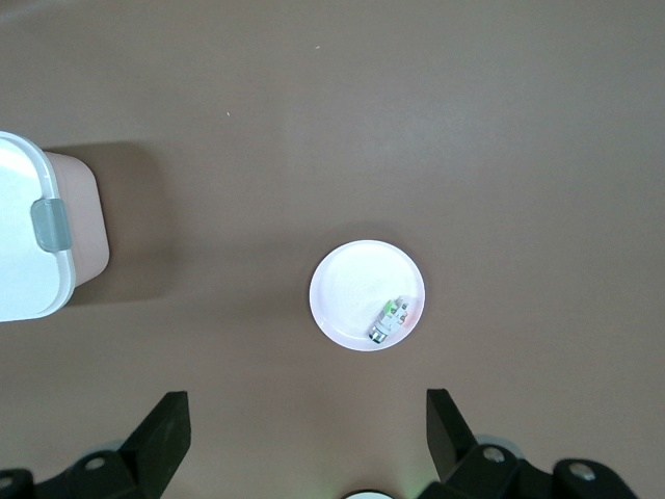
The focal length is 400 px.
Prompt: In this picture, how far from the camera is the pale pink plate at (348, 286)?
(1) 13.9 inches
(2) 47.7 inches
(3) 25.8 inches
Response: (3)

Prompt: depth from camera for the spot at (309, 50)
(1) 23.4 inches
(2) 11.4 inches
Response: (1)

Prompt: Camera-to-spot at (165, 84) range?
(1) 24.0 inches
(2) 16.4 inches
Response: (1)

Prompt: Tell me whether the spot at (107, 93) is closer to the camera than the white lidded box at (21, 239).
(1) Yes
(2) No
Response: (2)

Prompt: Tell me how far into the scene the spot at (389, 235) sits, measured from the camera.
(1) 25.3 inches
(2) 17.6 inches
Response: (1)

